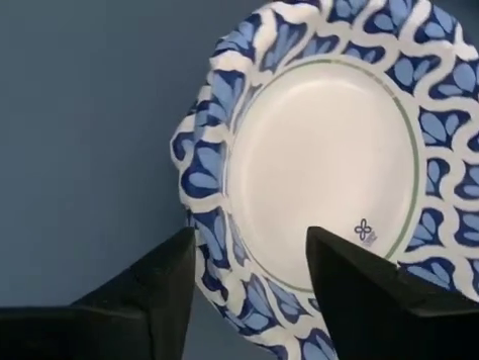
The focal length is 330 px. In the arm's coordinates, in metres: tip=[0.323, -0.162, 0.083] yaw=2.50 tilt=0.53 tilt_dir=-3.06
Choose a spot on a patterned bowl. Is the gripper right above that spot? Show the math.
Patterned bowl: pixel (341, 172)
Going straight down, the gripper lands at: (230, 234)
Gap right in the image ≈ 0.082 m
Gap up in the image ≈ 0.025 m
Image right, in the arm's axes = (cos(yaw), sin(yaw)) = (cos(2.50), sin(2.50)) = (-0.801, 0.598)
Image up, in the arm's axes = (-sin(yaw), cos(yaw)) = (-0.598, -0.801)
Move = gap right * image right + gap up * image up = 0.082 * (-0.801, 0.598) + 0.025 * (-0.598, -0.801) = (-0.081, 0.029) m
Target = tip + move = (0.323, -0.162) + (-0.081, 0.029) = (0.242, -0.133) m
Distance to move = sqrt((-0.081)^2 + 0.029^2) = 0.086 m
Lined up (within 0.02 m)? 0.086 >= 0.02, so no
